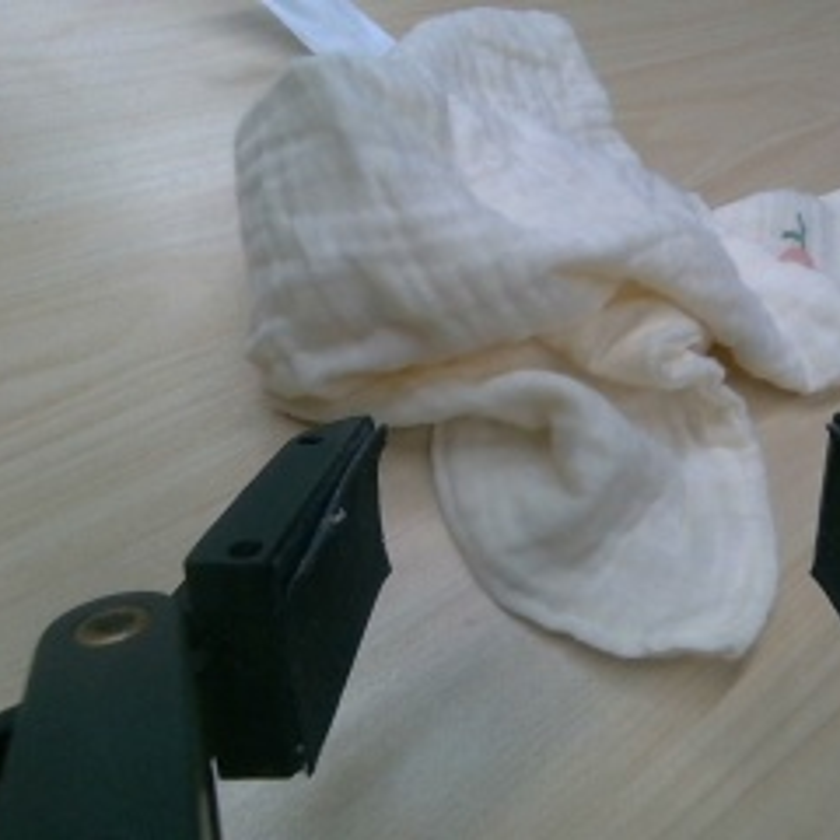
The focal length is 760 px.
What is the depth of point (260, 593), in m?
0.07
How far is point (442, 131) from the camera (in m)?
0.17
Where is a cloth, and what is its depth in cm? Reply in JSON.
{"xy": [505, 288], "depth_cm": 15.6}
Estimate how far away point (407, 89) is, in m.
0.16
